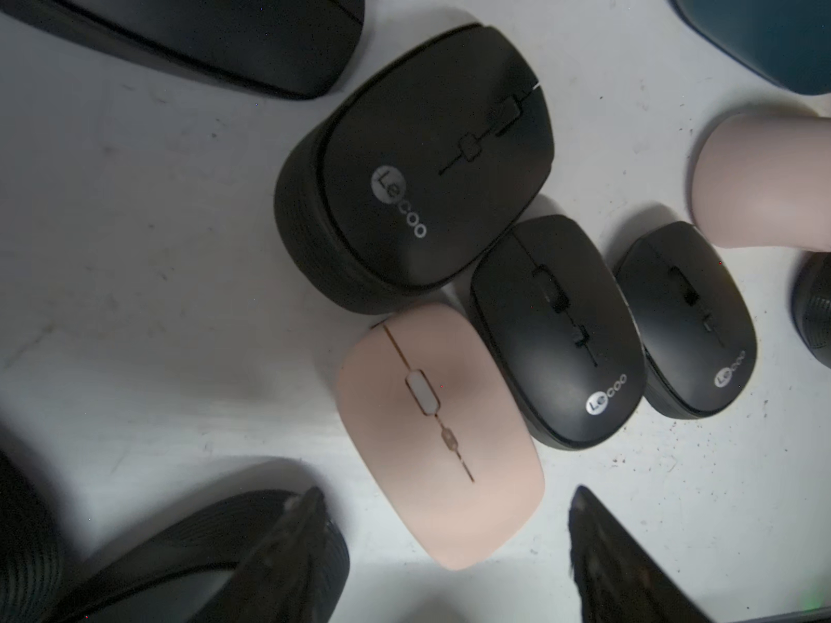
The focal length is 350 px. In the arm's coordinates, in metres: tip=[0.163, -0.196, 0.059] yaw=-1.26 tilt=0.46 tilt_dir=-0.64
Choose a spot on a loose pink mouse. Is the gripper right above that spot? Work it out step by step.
Loose pink mouse: pixel (435, 432)
Where the gripper would land: (417, 450)
Offset right in the picture ≈ 0.007 m
Offset up in the picture ≈ 0.005 m
Picture right, in the arm's axes = (cos(yaw), sin(yaw)) = (cos(-1.26), sin(-1.26)) = (0.306, -0.952)
Picture up, in the arm's axes = (-sin(yaw), cos(yaw)) = (0.952, 0.306)
Move = offset right × picture right + offset up × picture up = 0.007 × (0.306, -0.952) + 0.005 × (0.952, 0.306) = (0.007, -0.005) m
Goal = tip + move = (0.163, -0.196) + (0.007, -0.005) = (0.170, -0.201) m
Distance to move = √(0.007² + (-0.005)²) = 0.009 m
Lined up (within 0.02 m)? 0.009 < 0.02, so yes
